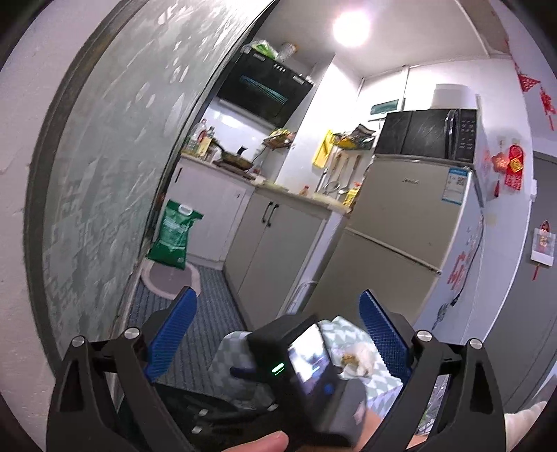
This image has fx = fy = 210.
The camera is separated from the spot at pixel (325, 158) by 66.7 inches.
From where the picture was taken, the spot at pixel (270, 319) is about 34.6 inches away.
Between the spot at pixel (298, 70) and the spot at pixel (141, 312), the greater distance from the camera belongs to the spot at pixel (298, 70).
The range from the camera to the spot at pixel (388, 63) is 50.1 inches.
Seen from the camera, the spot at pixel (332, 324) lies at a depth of 18.6 inches.
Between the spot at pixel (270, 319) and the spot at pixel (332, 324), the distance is 18.3 inches.
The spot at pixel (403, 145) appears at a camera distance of 25.3 inches.
